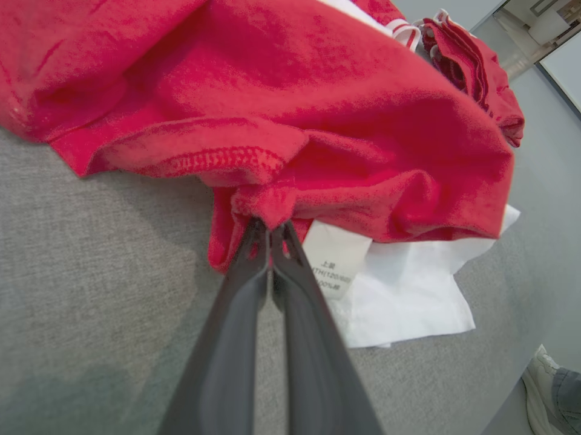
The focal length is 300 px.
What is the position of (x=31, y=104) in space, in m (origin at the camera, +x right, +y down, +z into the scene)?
(-0.091, -0.040, 0.090)

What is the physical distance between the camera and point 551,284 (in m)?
0.329

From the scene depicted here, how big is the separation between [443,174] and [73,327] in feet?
0.493

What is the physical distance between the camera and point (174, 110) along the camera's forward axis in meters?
0.120

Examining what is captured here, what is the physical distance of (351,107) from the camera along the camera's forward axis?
11.5cm

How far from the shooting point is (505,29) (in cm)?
329.2

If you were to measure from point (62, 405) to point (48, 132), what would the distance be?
0.316ft

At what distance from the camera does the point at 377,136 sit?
11.8cm

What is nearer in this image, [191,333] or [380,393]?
[191,333]

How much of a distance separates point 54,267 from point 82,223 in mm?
18

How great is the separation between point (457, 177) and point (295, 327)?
9.7cm

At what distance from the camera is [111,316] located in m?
0.098

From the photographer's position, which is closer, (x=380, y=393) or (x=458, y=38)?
(x=380, y=393)

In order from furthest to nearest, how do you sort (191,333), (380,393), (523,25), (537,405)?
(523,25)
(537,405)
(380,393)
(191,333)

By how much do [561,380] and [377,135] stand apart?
0.940 meters

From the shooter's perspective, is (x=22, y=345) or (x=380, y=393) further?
(x=380, y=393)

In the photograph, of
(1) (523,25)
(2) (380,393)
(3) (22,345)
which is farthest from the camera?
(1) (523,25)

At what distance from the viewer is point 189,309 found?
113 mm

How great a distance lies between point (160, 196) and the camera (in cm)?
12.1

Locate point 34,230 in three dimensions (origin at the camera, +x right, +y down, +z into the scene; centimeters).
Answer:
(-9.0, 0.5, 9.3)

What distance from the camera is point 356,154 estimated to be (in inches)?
4.57

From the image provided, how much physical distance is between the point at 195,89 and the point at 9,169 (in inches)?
3.02

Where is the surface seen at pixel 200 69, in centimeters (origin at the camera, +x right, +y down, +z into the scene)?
(-3.8, -6.3, 11.9)
